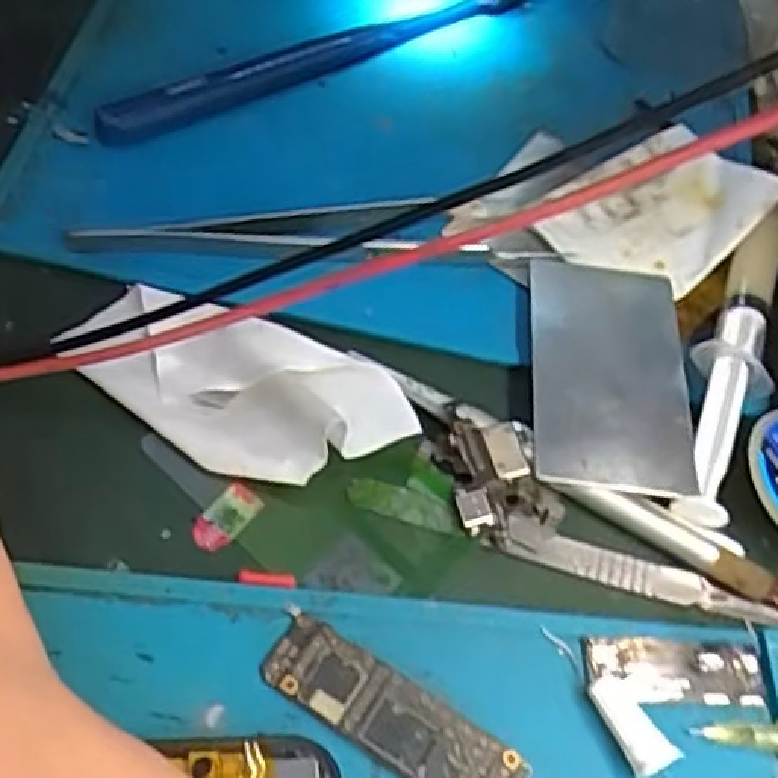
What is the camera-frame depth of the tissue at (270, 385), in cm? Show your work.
Edge pixels: (84, 322), (421, 434)
Physical size across the view: about 9.7 cm
Size in the image = sqrt((421 - 84)^2 + (434 - 322)^2) = 355 px
Focal length: about 930 px
Depth = focal length * physical size / size in the image = 930 * 9.7 / 355 = 25.4 cm
